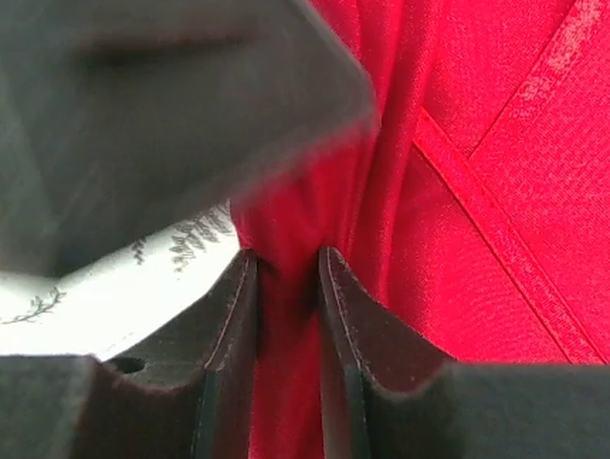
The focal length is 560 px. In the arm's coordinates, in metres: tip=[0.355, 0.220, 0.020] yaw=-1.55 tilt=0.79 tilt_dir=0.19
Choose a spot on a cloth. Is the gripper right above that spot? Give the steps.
Cloth: at (538, 0)
Going straight down, the gripper lands at: (289, 262)
Error right in the picture: about 0.063 m
Error up in the picture: about 0.069 m
Picture right, in the arm's axes = (cos(yaw), sin(yaw)) = (cos(-1.55), sin(-1.55)) = (0.021, -1.000)
Picture up, in the arm's axes = (-sin(yaw), cos(yaw)) = (1.000, 0.021)
Move = error right * picture right + error up * picture up = 0.063 * (0.021, -1.000) + 0.069 * (1.000, 0.021) = (0.070, -0.062) m
Goal = tip + move = (0.355, 0.220) + (0.070, -0.062) = (0.425, 0.158) m
Distance to move = sqrt(0.070^2 + (-0.062)^2) = 0.094 m
Lined up (within 0.02 m)? 0.094 >= 0.02, so no
